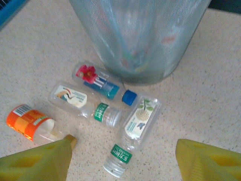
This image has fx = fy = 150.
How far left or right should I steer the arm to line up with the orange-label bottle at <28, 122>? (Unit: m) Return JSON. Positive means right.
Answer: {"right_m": -0.192}
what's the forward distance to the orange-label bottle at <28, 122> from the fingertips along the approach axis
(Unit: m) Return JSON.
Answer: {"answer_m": 0.172}
